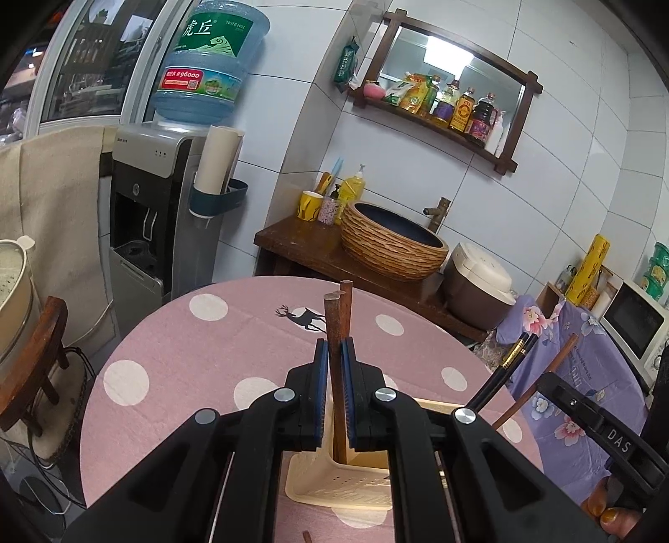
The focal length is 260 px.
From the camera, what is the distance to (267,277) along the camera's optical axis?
1.815 feet

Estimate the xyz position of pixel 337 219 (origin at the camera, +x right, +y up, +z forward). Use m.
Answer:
(0.010, 0.245, 1.011)

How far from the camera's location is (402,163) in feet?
3.219

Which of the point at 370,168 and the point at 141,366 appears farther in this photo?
the point at 370,168

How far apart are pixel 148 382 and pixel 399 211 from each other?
1068mm

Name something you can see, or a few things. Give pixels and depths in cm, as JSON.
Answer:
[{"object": "bench", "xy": [200, 355], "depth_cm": 32.0}, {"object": "brown chopstick", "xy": [332, 329], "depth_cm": 11.9}, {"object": "cream utensil holder", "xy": [334, 484], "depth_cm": 15.1}]

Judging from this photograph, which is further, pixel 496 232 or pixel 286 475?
pixel 496 232

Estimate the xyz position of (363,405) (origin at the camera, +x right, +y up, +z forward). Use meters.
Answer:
(0.009, -0.040, 0.075)

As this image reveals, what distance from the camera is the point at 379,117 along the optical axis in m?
0.918

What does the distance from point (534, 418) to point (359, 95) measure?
4.801 feet

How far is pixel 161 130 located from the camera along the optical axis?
46.3 cm

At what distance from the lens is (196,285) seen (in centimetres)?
83.0

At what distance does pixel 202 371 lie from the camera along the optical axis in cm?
30.0

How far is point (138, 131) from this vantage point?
0.442m

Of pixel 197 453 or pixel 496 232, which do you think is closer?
pixel 197 453

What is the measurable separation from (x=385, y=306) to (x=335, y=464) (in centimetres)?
52.2

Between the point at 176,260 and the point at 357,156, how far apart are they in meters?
0.819

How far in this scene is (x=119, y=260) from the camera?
2.043 ft
